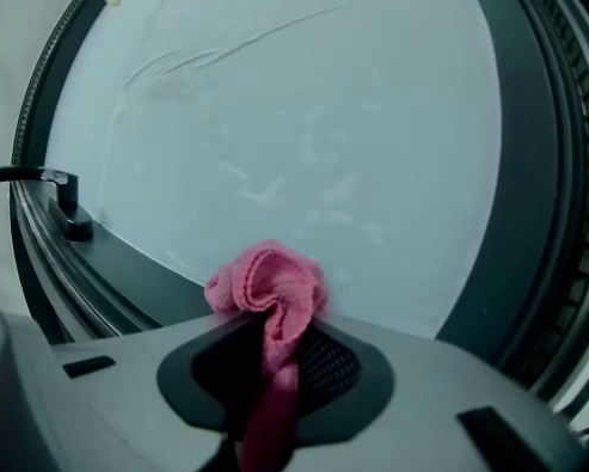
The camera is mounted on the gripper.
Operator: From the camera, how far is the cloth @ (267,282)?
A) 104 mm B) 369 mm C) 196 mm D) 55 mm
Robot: A
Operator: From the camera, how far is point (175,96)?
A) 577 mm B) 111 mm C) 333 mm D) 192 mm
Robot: B
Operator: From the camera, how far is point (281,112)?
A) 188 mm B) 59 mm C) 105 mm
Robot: C
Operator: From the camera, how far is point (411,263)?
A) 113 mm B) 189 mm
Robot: A
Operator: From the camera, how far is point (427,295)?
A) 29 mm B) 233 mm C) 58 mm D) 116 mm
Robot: D
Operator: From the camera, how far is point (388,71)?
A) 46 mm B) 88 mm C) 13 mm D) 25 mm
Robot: B
